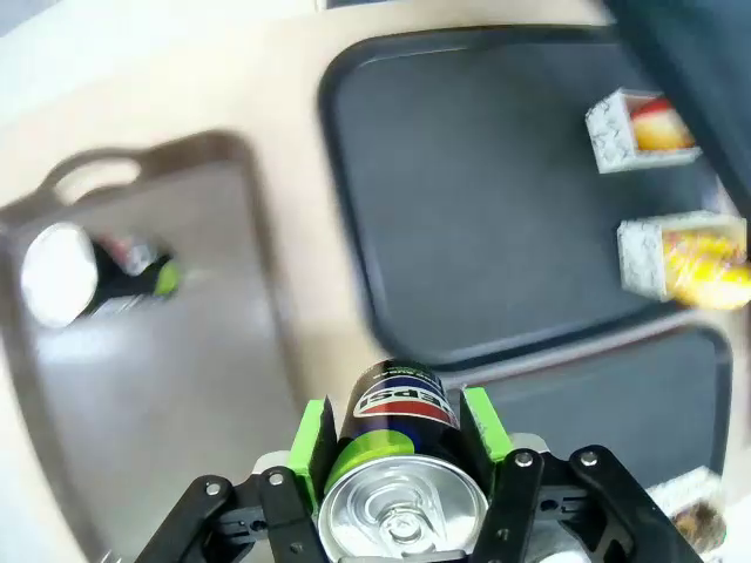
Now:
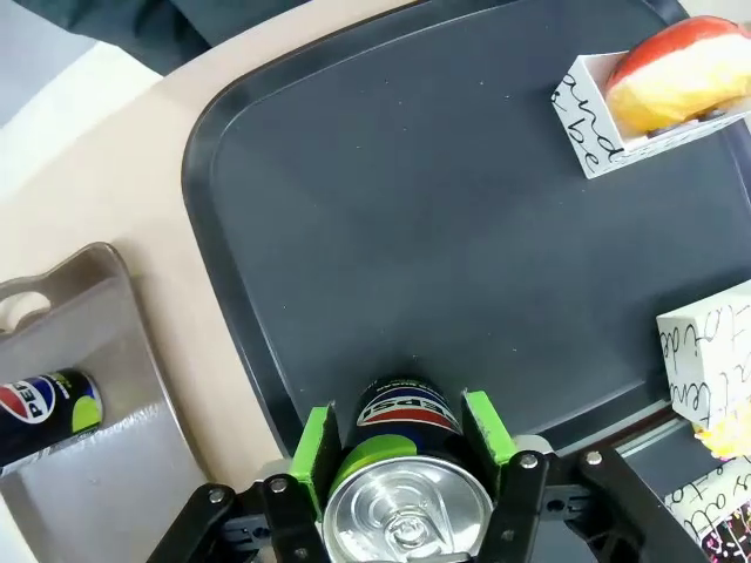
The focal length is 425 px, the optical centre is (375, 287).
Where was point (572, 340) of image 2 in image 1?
[576, 277]
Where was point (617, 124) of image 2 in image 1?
[634, 140]
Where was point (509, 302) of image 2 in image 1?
[541, 241]
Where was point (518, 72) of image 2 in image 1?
[568, 93]
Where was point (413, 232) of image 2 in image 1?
[486, 180]
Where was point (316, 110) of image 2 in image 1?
[431, 80]
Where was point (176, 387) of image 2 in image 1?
[266, 267]
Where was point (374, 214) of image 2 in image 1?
[462, 161]
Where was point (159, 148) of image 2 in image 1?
[292, 70]
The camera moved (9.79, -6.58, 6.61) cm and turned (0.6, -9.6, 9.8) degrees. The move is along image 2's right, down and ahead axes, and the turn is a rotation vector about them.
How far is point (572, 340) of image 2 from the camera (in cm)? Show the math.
Same point in image 1: (576, 277)
Lens distortion: too large to triangulate
Depth by eye ≈ 21.6 cm
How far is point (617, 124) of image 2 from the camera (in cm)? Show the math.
Same point in image 1: (634, 140)
Lens distortion: too large to triangulate
Depth by eye ≈ 15.8 cm
